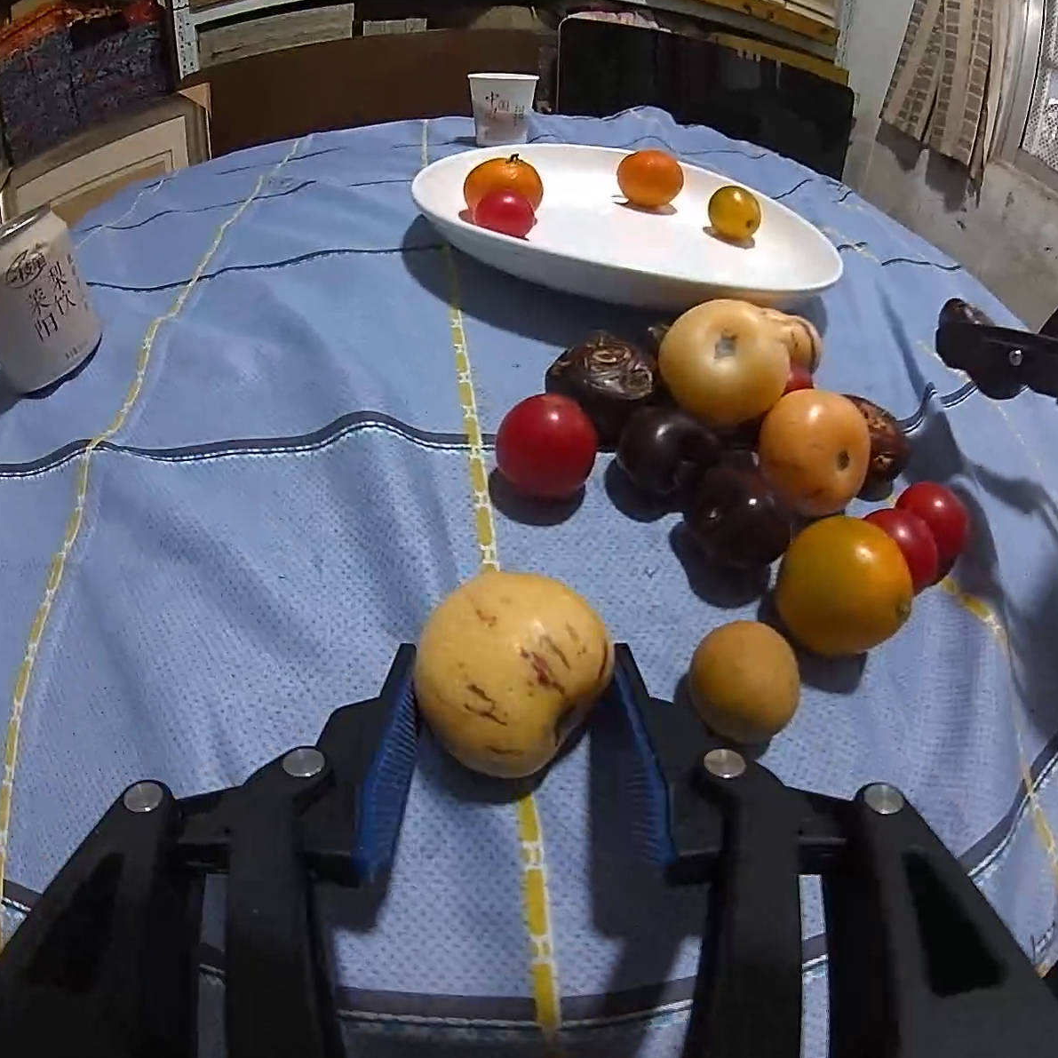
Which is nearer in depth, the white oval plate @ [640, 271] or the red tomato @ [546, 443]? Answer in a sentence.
Between the red tomato @ [546, 443] and the white oval plate @ [640, 271], the nearer to the camera turns out to be the red tomato.
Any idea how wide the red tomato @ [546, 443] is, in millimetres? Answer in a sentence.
To fit around the red tomato @ [546, 443], the fingers should spread 28 mm.
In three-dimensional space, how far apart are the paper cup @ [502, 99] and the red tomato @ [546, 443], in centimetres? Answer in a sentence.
In the real scene, the paper cup @ [502, 99] and the red tomato @ [546, 443] are separated by 48.7 cm, point to point.
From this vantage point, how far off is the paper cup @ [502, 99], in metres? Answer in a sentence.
Seen from the camera, the paper cup @ [502, 99] lies at a depth of 0.423 m.
